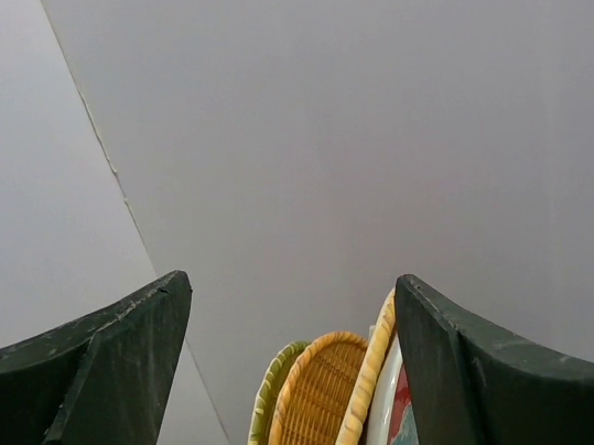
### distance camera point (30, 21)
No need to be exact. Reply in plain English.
The camera is separated from point (30, 21) by 0.37 m.

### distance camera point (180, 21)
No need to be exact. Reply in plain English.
The camera is separated from point (180, 21) by 0.36 m.

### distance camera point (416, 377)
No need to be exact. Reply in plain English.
The camera is separated from point (416, 377) by 0.12 m.

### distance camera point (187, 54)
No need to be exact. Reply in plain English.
The camera is separated from point (187, 54) by 0.37 m.

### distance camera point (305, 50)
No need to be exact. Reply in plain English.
The camera is separated from point (305, 50) by 0.34 m.

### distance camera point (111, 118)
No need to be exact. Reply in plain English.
The camera is separated from point (111, 118) by 0.41 m.

